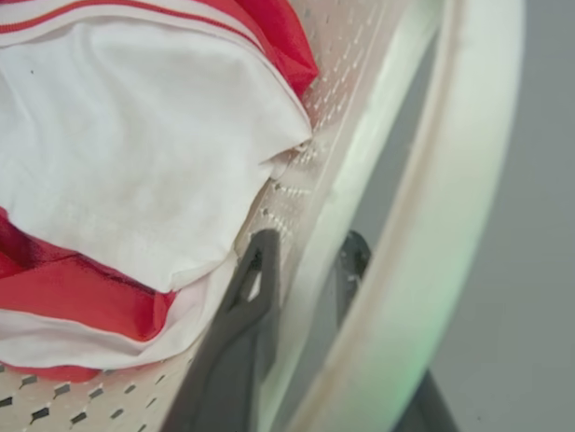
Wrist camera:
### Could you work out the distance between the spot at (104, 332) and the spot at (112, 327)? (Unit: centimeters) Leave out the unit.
0.3

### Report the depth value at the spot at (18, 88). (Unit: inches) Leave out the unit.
7.2

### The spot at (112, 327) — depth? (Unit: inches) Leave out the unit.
7.7

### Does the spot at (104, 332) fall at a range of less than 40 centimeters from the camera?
yes

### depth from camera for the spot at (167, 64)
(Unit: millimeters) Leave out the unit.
181

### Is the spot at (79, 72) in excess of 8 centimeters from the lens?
yes

